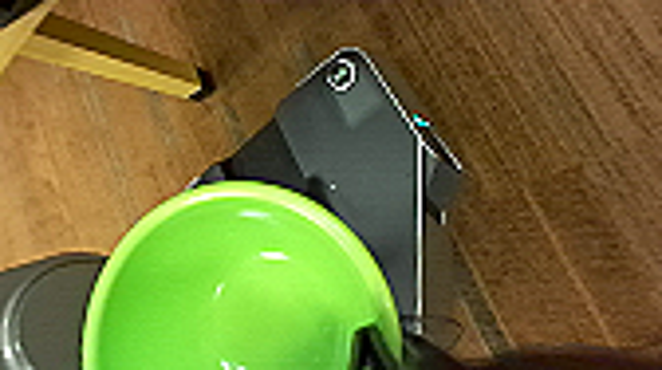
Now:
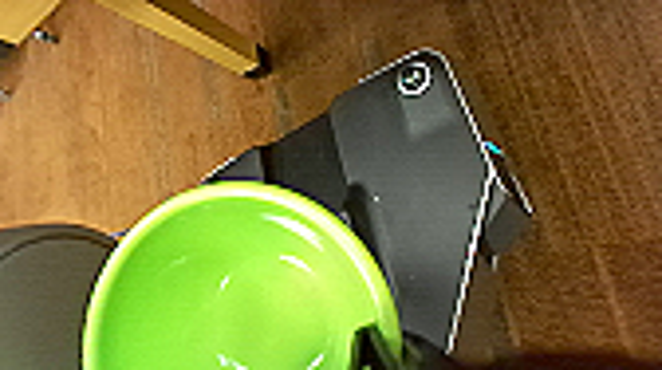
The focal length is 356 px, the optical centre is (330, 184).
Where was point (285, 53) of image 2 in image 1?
[225, 70]
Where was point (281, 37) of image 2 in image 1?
[218, 56]
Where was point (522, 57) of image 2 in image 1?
[432, 37]
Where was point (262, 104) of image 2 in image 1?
[212, 122]
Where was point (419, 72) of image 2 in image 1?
[345, 69]
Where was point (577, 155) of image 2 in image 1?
[493, 112]
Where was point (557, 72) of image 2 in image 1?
[463, 45]
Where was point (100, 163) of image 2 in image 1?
[61, 214]
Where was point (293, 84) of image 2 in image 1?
[238, 98]
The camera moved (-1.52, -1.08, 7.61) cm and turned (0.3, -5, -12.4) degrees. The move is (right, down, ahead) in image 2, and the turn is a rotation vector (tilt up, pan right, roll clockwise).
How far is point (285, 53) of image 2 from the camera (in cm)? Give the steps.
In image 1: (225, 70)
Lens distortion: small
Without the rotation = (225, 70) rotated by (-0.3, 5, 12.4) degrees = (284, 58)
Parallax in y = 58 - 53 = 5 px, too small to triangulate
Depth ≈ 108.7 cm
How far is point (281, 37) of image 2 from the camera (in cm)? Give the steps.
In image 1: (218, 56)
Lens distortion: small
Without the rotation = (218, 56) rotated by (-0.3, 5, 12.4) degrees = (280, 43)
Parallax in y = 43 - 37 = 6 px, too small to triangulate
Depth ≈ 110.1 cm
